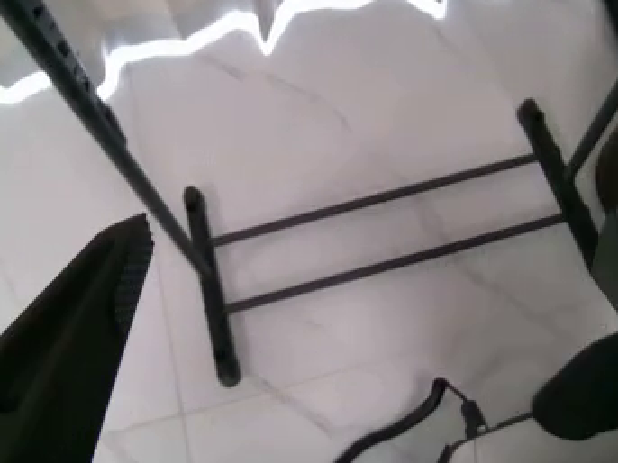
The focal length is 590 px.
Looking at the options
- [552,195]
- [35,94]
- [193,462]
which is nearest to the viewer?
[193,462]

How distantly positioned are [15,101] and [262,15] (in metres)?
0.573

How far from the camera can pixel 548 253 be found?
1.081 metres

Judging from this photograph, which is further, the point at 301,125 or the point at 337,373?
the point at 301,125

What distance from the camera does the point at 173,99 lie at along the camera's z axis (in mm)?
1289

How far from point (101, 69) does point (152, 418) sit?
2.496 ft

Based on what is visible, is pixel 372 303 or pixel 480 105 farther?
pixel 480 105

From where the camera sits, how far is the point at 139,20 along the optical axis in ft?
4.226

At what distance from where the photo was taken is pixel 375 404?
0.997 metres

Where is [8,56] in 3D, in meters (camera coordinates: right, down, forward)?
(-0.635, -0.370, 1.264)

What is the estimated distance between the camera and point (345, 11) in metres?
1.354

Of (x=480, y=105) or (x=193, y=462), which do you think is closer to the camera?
(x=193, y=462)

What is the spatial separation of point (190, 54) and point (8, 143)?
0.432 m

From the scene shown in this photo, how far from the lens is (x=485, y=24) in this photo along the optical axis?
4.321 ft

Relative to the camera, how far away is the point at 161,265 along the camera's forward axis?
112.9 centimetres

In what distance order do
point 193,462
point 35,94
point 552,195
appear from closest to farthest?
point 193,462 → point 552,195 → point 35,94

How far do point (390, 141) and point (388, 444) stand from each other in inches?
23.44

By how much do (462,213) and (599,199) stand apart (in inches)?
10.21

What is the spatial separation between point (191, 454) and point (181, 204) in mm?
479

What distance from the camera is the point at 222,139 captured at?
48.84 inches

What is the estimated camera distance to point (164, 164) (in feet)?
4.024

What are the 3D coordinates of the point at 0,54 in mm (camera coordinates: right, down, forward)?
(-647, -372, 1258)

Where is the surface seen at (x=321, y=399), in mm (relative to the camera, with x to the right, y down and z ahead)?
(23, 291, 1007)
